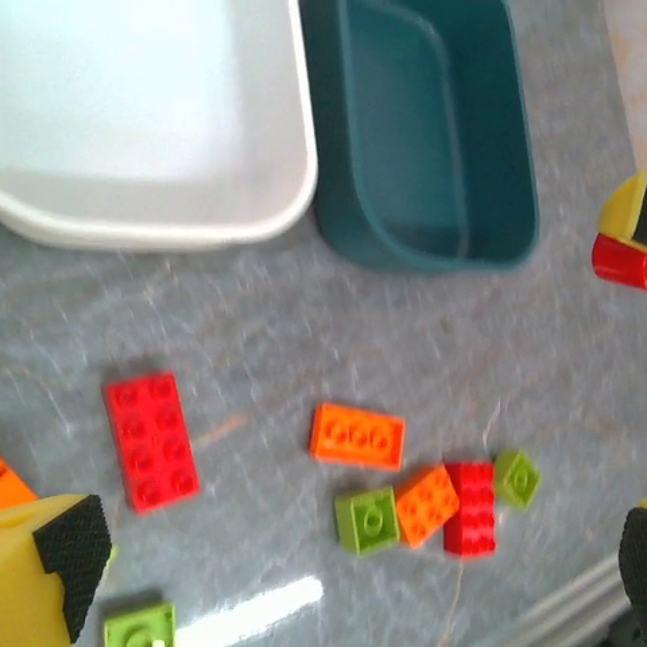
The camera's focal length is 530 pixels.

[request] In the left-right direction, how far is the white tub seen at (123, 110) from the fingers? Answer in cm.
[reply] 13.4cm to the left
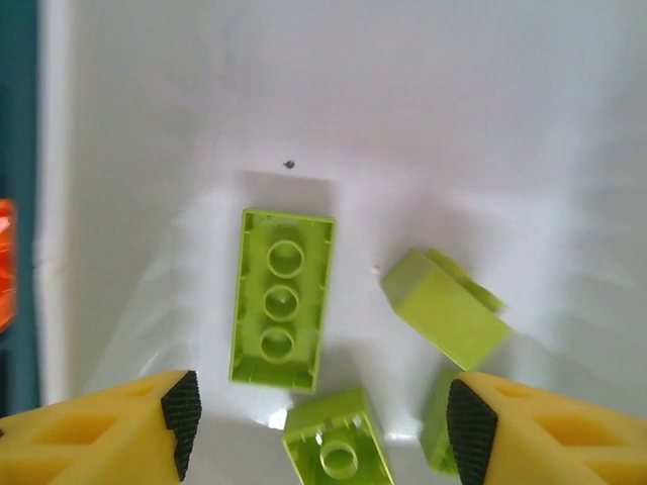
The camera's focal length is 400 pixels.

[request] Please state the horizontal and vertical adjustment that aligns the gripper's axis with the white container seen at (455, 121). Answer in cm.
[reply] 4.6cm to the right, 5.0cm up
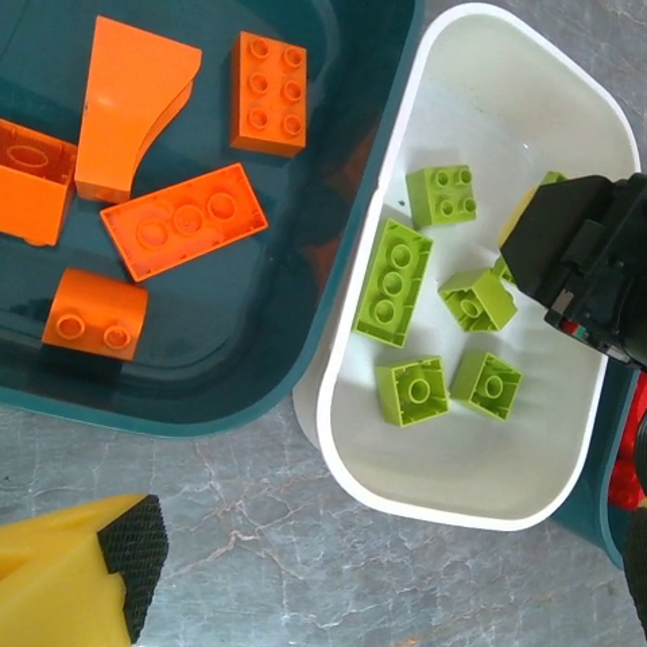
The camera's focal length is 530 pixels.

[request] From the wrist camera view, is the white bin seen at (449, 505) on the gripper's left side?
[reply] No
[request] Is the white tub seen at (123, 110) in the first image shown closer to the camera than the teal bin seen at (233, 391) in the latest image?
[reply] No
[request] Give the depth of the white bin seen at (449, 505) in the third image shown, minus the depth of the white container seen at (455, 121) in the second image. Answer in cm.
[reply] 10.9cm
